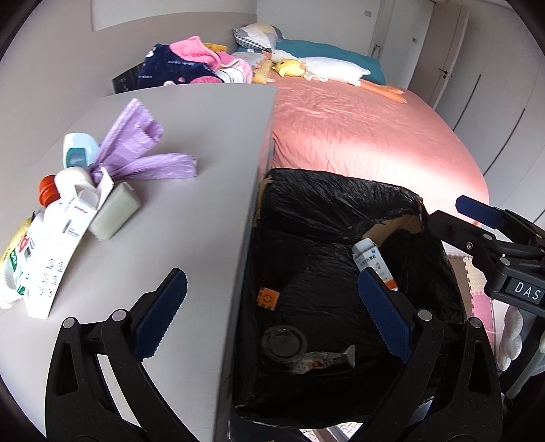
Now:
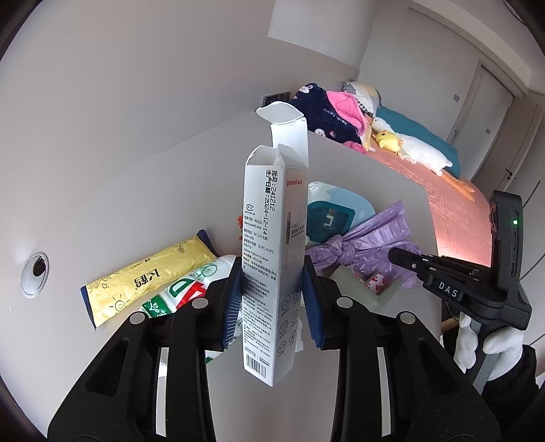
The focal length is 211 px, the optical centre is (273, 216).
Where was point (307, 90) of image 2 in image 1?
[151, 53]
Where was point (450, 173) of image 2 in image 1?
[370, 81]
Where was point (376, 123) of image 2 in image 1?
[275, 55]
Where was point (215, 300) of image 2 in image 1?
on the gripper
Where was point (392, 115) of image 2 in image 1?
[296, 44]
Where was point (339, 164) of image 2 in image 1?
[154, 104]
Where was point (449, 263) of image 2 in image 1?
moved
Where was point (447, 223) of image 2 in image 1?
[370, 126]
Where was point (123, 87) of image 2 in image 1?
out of view
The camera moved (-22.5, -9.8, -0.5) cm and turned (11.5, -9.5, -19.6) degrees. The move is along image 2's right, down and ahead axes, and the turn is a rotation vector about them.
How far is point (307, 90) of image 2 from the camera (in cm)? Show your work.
Match in image 1: (151, 53)
Lens distortion: too large to triangulate
Estimated depth ~ 55.7 cm
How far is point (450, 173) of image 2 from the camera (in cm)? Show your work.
Match in image 1: (370, 81)
Lens distortion: too large to triangulate
Estimated depth ~ 128.0 cm
